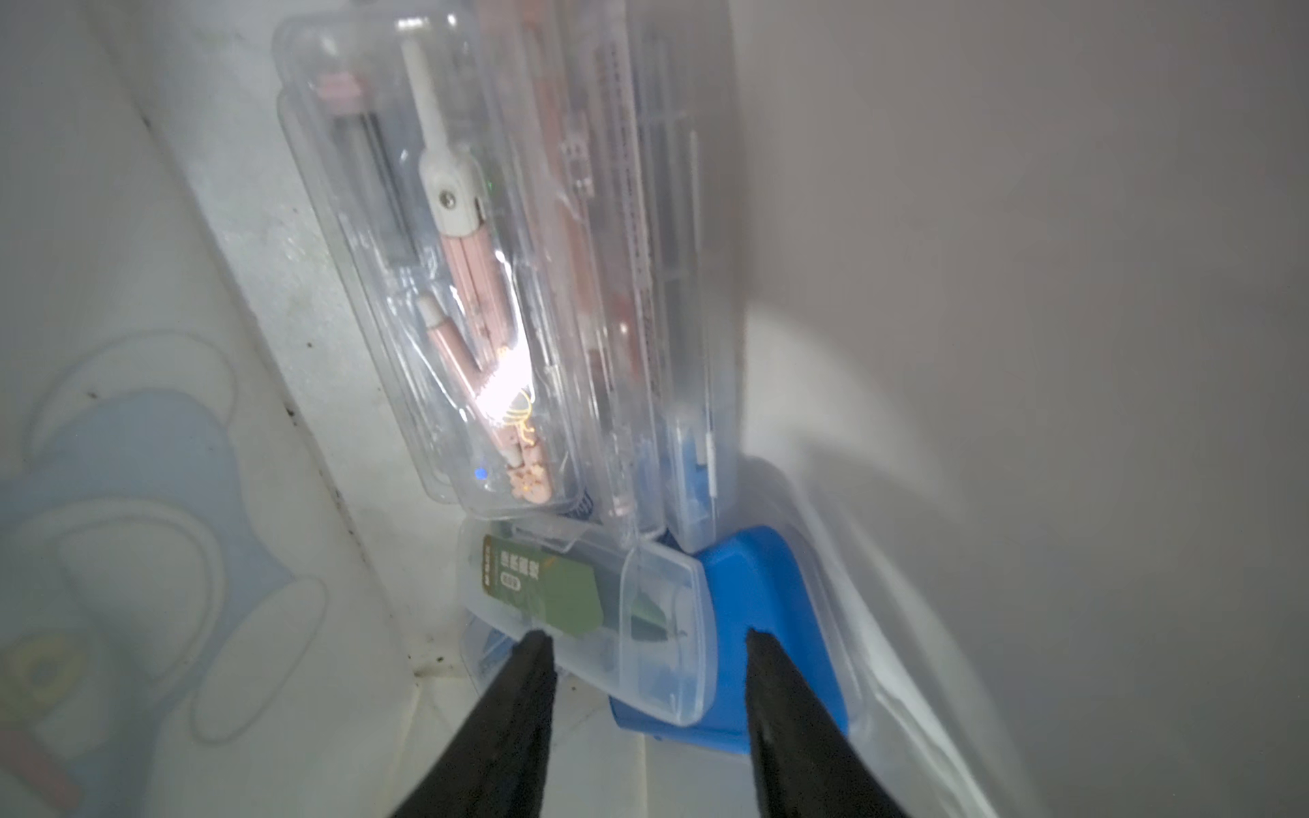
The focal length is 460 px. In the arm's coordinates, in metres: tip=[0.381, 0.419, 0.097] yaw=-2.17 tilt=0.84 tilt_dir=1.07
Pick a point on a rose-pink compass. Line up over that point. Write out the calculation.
Rose-pink compass: at (470, 268)
Spot straight below the gripper: (759, 563)
Error right in the image ≈ -0.079 m
Error up in the image ≈ 0.059 m
Image right, in the arm's axes = (cos(yaw), sin(yaw)) = (cos(-2.17), sin(-2.17)) = (-0.564, -0.826)
Image up, in the arm's axes = (-sin(yaw), cos(yaw)) = (0.826, -0.564)
Move = error right × image right + error up × image up = -0.079 × (-0.564, -0.826) + 0.059 × (0.826, -0.564) = (0.093, 0.032) m
Goal = tip + move = (0.381, 0.419) + (0.093, 0.032) = (0.474, 0.451) m
Length of the move = √(0.093² + 0.032²) = 0.098 m
Lined up before the move (within 0.02 m)? 0.098 ≥ 0.02, so no
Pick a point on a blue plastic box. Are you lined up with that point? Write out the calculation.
Blue plastic box: at (779, 588)
Spot straight below the gripper: (759, 563)
Error right in the image ≈ 0.005 m
Error up in the image ≈ -0.006 m
Image right, in the arm's axes = (cos(yaw), sin(yaw)) = (cos(-2.17), sin(-2.17)) = (-0.564, -0.826)
Image up, in the arm's axes = (-sin(yaw), cos(yaw)) = (0.826, -0.564)
Move = error right × image right + error up × image up = 0.005 × (-0.564, -0.826) + (-0.006) × (0.826, -0.564) = (-0.008, -0.001) m
Goal = tip + move = (0.381, 0.419) + (-0.008, -0.001) = (0.373, 0.418) m
Length of the move = √((-0.008)² + (-0.001)²) = 0.008 m
Lined up (within 0.02 m)? 0.008 < 0.02, so yes
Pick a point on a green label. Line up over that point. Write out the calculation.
Green label: at (560, 595)
Spot straight below the gripper: (759, 563)
Error right in the image ≈ -0.052 m
Error up in the image ≈ -0.037 m
Image right, in the arm's axes = (cos(yaw), sin(yaw)) = (cos(-2.17), sin(-2.17)) = (-0.564, -0.826)
Image up, in the arm's axes = (-sin(yaw), cos(yaw)) = (0.826, -0.564)
Move = error right × image right + error up × image up = -0.052 × (-0.564, -0.826) + (-0.037) × (0.826, -0.564) = (-0.001, 0.064) m
Goal = tip + move = (0.381, 0.419) + (-0.001, 0.064) = (0.380, 0.483) m
Length of the move = √((-0.001)² + 0.064²) = 0.064 m
Lined up before the move (within 0.02 m)? 0.064 ≥ 0.02, so no
